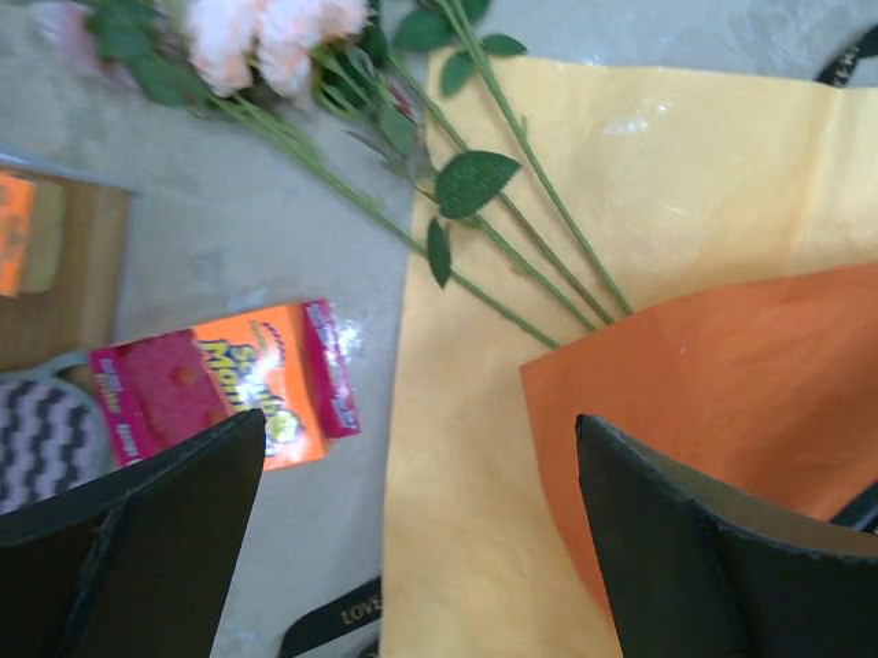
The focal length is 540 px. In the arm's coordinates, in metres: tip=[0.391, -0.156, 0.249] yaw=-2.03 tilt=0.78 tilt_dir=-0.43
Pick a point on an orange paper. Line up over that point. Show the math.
Orange paper: pixel (17, 191)
Going straight down, the gripper lands at: (439, 346)
Offset right in the image ≈ -0.245 m
Offset up in the image ≈ 0.094 m
Image right, in the arm's axes = (cos(yaw), sin(yaw)) = (cos(-2.03), sin(-2.03)) = (-0.443, -0.896)
Image up, in the arm's axes = (-sin(yaw), cos(yaw)) = (0.896, -0.443)
Move = offset right · image right + offset up · image up = -0.245 · (-0.443, -0.896) + 0.094 · (0.896, -0.443) = (0.193, 0.178) m
Goal = tip + move = (0.391, -0.156) + (0.193, 0.178) = (0.584, 0.022) m
Distance to move = √(0.193² + 0.178²) = 0.263 m
Lined up to begin with (within 0.02 m)? 0.263 ≥ 0.02, so no
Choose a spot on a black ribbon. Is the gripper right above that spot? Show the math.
Black ribbon: pixel (351, 610)
Going straight down, the gripper lands at: (439, 346)
Offset right in the image ≈ -0.064 m
Offset up in the image ≈ -0.200 m
Image right, in the arm's axes = (cos(yaw), sin(yaw)) = (cos(-2.03), sin(-2.03)) = (-0.443, -0.896)
Image up, in the arm's axes = (-sin(yaw), cos(yaw)) = (0.896, -0.443)
Move = offset right · image right + offset up · image up = -0.064 · (-0.443, -0.896) + (-0.200) · (0.896, -0.443) = (-0.151, 0.146) m
Goal = tip + move = (0.391, -0.156) + (-0.151, 0.146) = (0.240, -0.010) m
Distance to move = √((-0.151)² + 0.146²) = 0.210 m
Lined up (within 0.02 m)? 0.210 ≥ 0.02, so no
